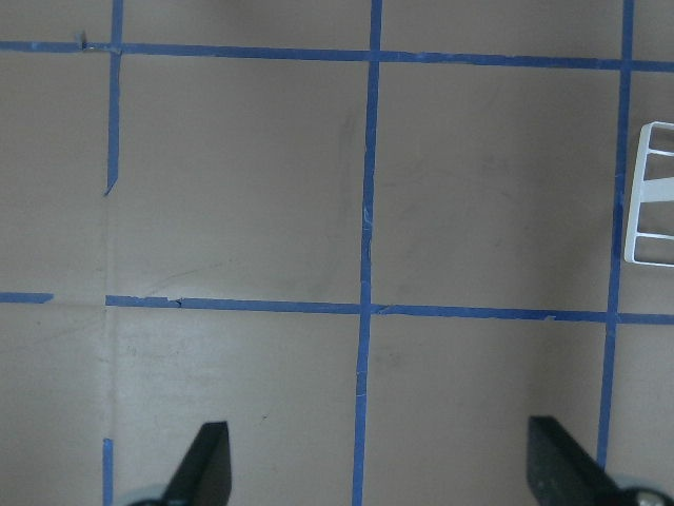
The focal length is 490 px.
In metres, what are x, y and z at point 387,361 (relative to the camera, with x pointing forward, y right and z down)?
(0.476, 0.046, 0.105)

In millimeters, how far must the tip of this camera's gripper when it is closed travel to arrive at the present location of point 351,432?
341

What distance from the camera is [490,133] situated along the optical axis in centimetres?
46.5

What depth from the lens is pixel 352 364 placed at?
47.6 cm

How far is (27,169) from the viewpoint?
46.6 centimetres

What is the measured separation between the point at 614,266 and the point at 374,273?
23.1 centimetres

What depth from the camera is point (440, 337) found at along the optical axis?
0.475 meters

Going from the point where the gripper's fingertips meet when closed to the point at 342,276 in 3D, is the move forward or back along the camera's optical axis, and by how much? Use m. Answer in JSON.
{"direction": "forward", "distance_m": 0.312}

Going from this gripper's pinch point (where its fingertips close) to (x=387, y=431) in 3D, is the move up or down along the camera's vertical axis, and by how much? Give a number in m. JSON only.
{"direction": "down", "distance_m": 0.117}

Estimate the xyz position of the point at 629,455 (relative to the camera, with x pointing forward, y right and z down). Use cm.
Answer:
(48.0, 28.6, 20.0)

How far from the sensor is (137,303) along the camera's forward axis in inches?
18.63

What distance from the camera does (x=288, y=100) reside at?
46.3cm

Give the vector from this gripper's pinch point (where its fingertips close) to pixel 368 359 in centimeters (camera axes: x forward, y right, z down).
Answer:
(31.6, 1.6, 4.6)

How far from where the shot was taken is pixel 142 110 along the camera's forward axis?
464mm

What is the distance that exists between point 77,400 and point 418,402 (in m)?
0.333

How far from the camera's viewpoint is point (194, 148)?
0.466 m

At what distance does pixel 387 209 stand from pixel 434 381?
173mm

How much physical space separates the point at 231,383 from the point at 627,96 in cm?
46.8

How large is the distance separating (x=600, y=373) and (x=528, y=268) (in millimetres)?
126

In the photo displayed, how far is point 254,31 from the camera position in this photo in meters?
0.460

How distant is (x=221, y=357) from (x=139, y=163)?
202mm

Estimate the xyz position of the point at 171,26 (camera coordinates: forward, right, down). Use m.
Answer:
(0.460, -0.158, -0.213)
